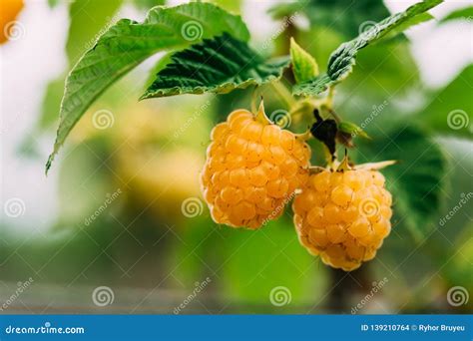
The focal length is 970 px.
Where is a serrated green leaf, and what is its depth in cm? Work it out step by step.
Pixel: (215, 69)
Endpoints: (142, 96), (287, 58)
Span in pixels = sqrt((287 - 142)^2 + (96 - 58)^2) = 150 px
Real span ≈ 2.9 cm
Depth = focal length * real span / span in pixels = 970 * 2.9 / 150 = 18.8 cm
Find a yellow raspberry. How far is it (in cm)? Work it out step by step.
Pixel: (251, 170)
Endpoints: (230, 225), (270, 123)
Span in pixels = sqrt((270 - 230)^2 + (225 - 123)^2) = 110 px
Real span ≈ 2.1 cm
Depth = focal length * real span / span in pixels = 970 * 2.1 / 110 = 18.5 cm
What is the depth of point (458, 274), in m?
0.27
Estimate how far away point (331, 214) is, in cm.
18.8
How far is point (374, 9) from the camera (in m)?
0.24
